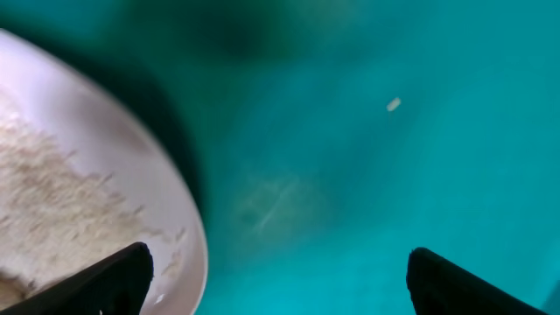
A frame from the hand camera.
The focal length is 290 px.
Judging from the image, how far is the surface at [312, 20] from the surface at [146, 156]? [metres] roughly 0.082 meters
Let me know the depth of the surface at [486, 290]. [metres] Its depth is about 0.064 meters.
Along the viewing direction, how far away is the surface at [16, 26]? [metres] About 0.095 meters.
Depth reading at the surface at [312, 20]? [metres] 0.101 meters or so.
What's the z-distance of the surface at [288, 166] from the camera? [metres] Maybe 0.128 meters.
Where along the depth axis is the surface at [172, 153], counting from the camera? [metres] Roughly 0.121 meters from the viewpoint.
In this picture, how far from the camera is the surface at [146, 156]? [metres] Estimated at 0.114 meters.
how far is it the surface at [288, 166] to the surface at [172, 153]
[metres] Just about 0.050 meters.
